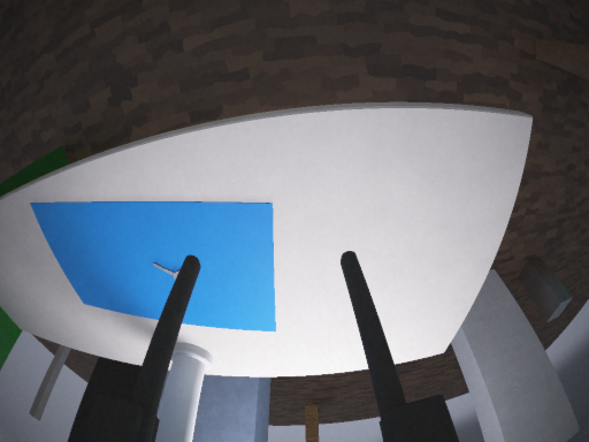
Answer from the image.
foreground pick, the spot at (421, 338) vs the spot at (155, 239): The spot at (155, 239).
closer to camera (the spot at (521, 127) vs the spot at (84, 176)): The spot at (521, 127).
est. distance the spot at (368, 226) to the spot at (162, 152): 22.8 centimetres.
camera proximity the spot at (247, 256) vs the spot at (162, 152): The spot at (162, 152).
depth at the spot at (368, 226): 27.3 centimetres.
